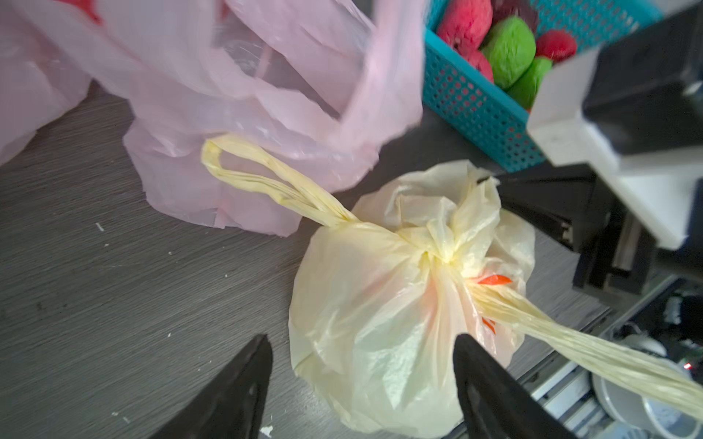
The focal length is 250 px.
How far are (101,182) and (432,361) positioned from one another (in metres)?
0.331

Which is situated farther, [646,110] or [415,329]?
[415,329]

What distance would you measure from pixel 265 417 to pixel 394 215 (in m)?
0.224

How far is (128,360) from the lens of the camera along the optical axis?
0.223 metres

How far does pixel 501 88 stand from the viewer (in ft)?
1.066

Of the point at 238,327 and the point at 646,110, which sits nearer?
the point at 646,110

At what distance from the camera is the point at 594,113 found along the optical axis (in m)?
0.078

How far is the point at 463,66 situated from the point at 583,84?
17.9cm

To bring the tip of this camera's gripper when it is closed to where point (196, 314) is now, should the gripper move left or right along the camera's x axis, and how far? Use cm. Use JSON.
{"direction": "left", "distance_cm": 15.6}

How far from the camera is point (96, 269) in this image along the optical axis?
0.230m

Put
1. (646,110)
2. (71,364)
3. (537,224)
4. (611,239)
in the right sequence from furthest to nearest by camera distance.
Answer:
(71,364)
(537,224)
(611,239)
(646,110)

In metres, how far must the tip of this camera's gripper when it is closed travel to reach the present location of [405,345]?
0.062

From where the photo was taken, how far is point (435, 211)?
166mm

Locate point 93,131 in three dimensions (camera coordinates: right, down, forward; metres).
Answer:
(-0.266, -0.077, 0.249)

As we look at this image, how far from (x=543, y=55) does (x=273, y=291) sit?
0.437 meters

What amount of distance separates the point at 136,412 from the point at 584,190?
37.4cm

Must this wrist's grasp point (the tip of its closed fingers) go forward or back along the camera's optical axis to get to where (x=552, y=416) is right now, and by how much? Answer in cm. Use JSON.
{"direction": "back", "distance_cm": 3.6}

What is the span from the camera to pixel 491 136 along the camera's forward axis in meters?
0.295

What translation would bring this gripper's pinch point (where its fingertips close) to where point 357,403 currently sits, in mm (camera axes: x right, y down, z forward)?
(1, 59, 56)

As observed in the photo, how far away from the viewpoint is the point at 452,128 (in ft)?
1.098

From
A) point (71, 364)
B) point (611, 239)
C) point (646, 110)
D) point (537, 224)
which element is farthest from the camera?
point (71, 364)

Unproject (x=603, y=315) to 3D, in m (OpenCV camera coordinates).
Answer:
(0.330, 0.128, 0.326)

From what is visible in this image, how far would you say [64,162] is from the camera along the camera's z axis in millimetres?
239

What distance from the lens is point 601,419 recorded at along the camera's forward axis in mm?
297

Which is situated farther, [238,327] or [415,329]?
[238,327]

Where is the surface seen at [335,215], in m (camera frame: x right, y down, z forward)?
(-0.014, 0.002, 0.170)

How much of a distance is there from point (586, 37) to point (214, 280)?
55.4cm
